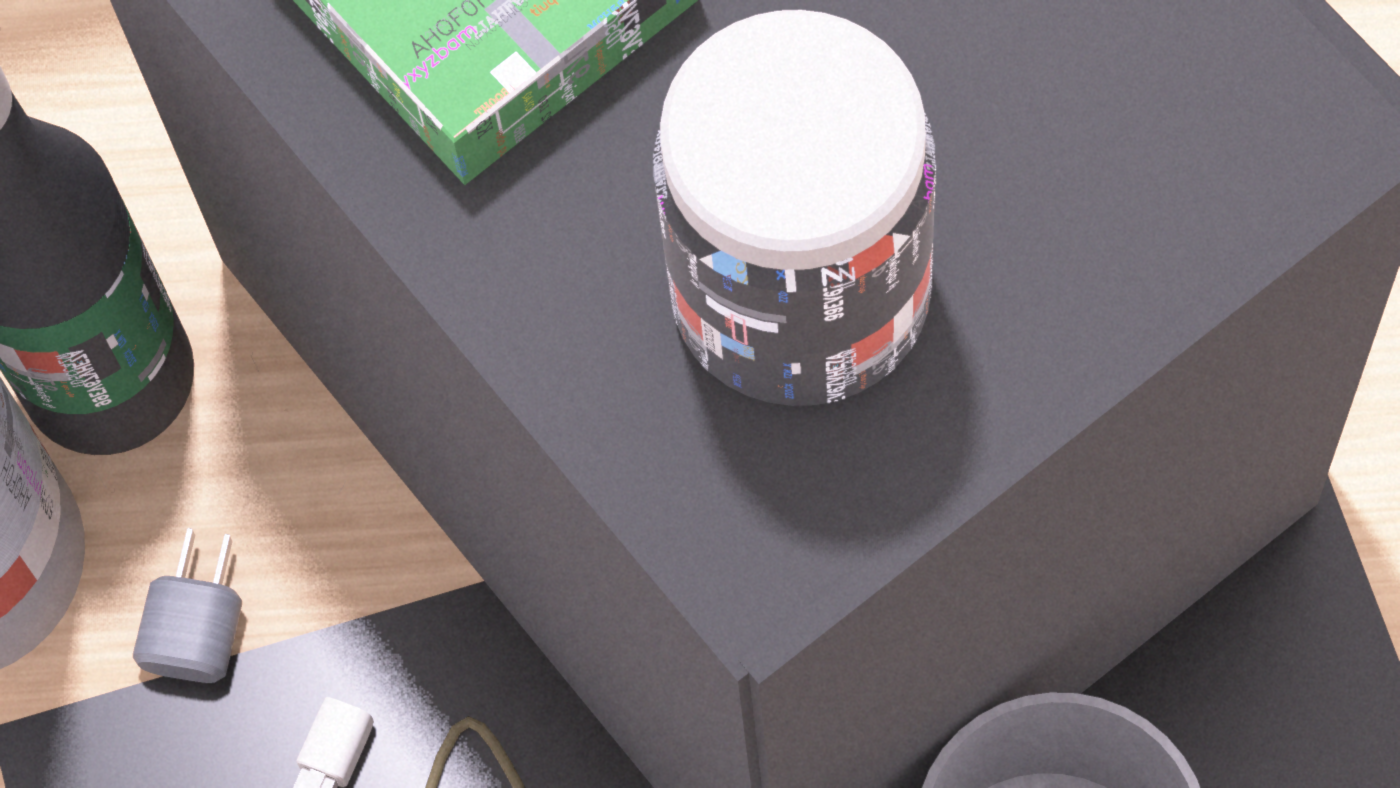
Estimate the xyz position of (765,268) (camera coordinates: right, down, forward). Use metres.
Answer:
(0.015, -0.029, 0.853)

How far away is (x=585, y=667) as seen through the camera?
113.7cm

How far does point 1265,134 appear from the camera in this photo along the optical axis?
3.125 feet

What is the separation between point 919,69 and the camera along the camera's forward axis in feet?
3.162

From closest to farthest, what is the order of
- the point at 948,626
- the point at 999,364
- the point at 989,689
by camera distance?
1. the point at 999,364
2. the point at 948,626
3. the point at 989,689

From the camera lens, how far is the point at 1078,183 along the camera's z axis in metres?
0.950

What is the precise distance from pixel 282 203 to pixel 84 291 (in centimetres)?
10.5

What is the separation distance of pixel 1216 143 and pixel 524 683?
35.2 centimetres

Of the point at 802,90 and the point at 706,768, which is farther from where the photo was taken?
the point at 706,768

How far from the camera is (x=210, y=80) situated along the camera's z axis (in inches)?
39.66

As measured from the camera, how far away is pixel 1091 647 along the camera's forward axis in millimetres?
1144

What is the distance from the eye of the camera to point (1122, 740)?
1.119 m

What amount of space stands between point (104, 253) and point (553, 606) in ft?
0.570

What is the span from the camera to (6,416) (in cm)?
111.5

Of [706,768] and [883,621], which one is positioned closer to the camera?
[883,621]

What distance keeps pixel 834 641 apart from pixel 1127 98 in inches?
6.44

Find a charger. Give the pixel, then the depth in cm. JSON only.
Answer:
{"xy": [189, 622], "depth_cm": 119.2}

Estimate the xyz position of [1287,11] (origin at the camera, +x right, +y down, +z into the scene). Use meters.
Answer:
(0.155, -0.101, 0.965)
